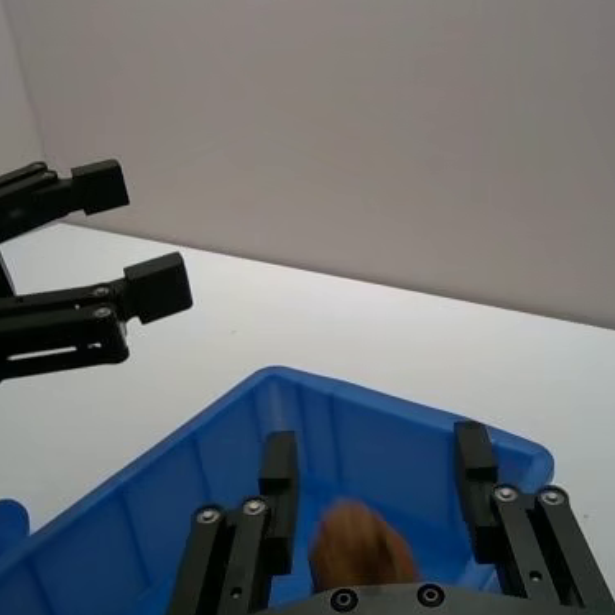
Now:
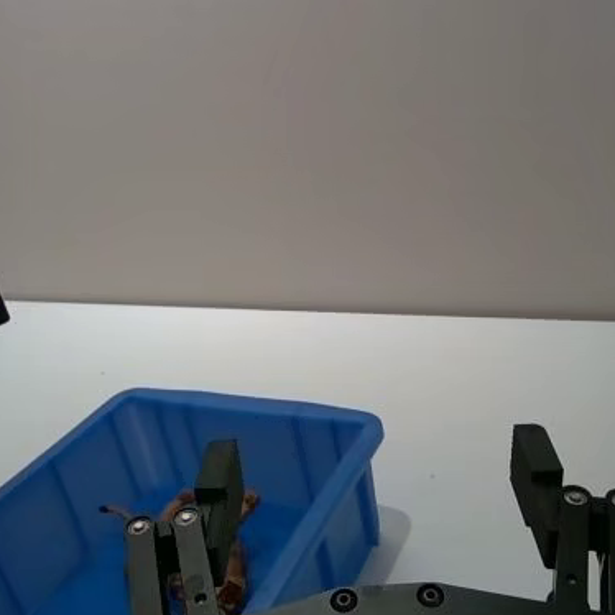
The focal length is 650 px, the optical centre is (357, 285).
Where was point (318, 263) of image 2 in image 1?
[466, 250]
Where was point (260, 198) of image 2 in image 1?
[415, 172]
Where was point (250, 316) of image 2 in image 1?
[385, 294]
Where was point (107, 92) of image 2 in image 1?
[272, 44]
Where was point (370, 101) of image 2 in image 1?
[558, 82]
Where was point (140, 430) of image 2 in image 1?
[280, 412]
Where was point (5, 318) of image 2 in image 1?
[188, 303]
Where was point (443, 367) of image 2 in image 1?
[598, 388]
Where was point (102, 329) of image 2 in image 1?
[234, 285]
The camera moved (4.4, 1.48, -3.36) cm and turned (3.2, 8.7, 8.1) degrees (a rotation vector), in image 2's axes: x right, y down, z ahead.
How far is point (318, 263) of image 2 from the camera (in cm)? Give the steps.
Same point in image 1: (466, 250)
Lens distortion: small
Corrected for the turn = (466, 250) rotated by (-3.2, -8.7, -8.1) degrees = (363, 279)
Parallax in x = 363 - 318 = 45 px
Pixels from centre = 363 - 357 = 6 px
Depth = (focal length × move right - pixels from centre × move ahead) / parallax = (650 × 4.4 - 6 × (-3.36)) / 45 = (2860 - (-20.16)) / 45 = 2880.16 / 45 = 64.0 cm
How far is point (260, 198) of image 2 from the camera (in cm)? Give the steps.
Same point in image 1: (415, 172)
Lens distortion: small
Corrected for the turn = (415, 172) rotated by (-3.2, -8.7, -8.1) degrees = (303, 209)
Parallax in x = 303 - 260 = 43 px
Pixels from centre = 303 - 357 = -54 px
Depth = (focal length × move right - pixels from centre × move ahead) / parallax = (650 × 4.4 - (-54) × (-3.36)) / 43 = (2860 - 181.44) / 43 = 2678.56 / 43 = 62.3 cm
